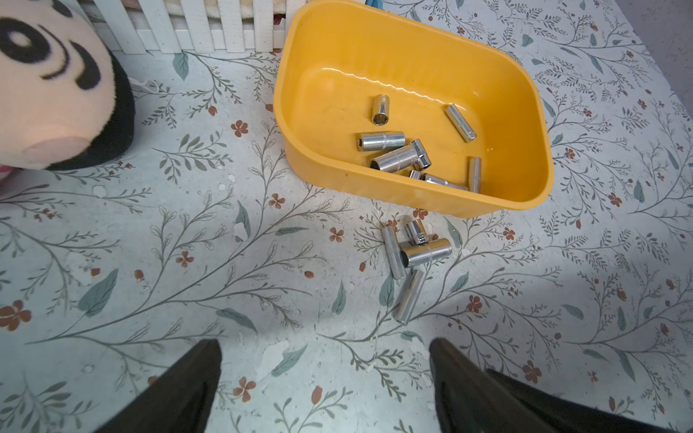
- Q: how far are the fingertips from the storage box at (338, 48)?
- ~0.269 metres
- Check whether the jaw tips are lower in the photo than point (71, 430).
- no
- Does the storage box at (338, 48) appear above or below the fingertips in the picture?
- above
